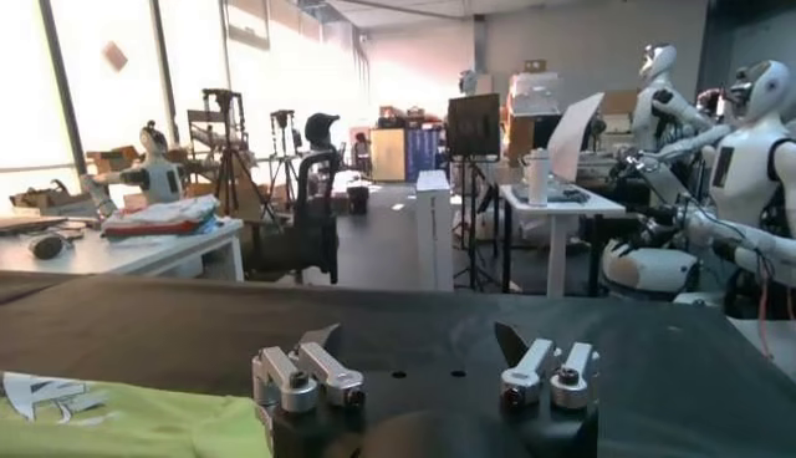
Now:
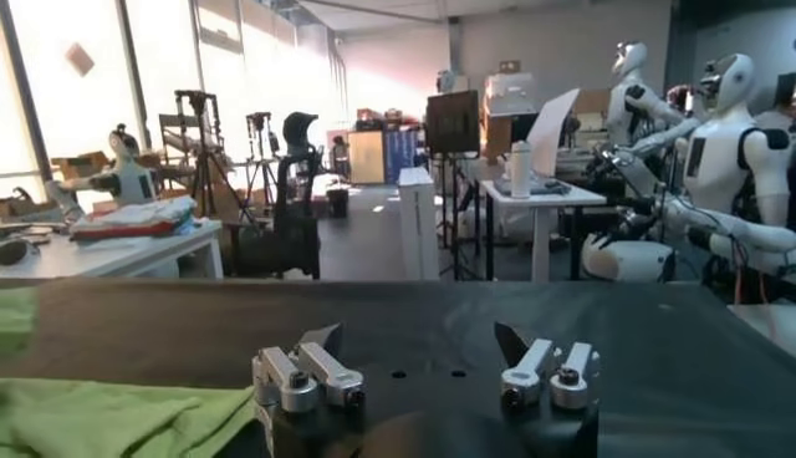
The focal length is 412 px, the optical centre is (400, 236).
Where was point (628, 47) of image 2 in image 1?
[657, 50]
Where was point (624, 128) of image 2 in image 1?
[651, 133]
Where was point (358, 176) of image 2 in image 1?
[379, 173]
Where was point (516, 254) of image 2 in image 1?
[535, 257]
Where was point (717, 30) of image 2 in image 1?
[756, 28]
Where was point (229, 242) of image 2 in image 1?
[250, 238]
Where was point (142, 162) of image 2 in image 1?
[170, 157]
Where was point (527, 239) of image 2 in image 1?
[546, 244]
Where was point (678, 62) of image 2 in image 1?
[713, 62]
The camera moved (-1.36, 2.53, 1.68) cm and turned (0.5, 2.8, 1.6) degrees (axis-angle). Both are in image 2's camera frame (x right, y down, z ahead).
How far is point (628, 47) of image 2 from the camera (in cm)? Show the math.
Match in image 1: (657, 50)
Lens distortion: small
Without the rotation = (657, 50) rotated by (-0.5, -2.8, -1.6) degrees = (624, 53)
Shift in y = 53 - 47 = 6 px, too small to triangulate
Depth by eye ≈ 256.1 cm
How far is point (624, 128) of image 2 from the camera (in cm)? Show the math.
Match in image 1: (651, 133)
Lens distortion: small
Without the rotation = (651, 133) rotated by (-0.5, -2.8, -1.6) degrees = (621, 133)
Shift in y = 133 - 128 = 5 px, too small to triangulate
Depth by eye ≈ 256.4 cm
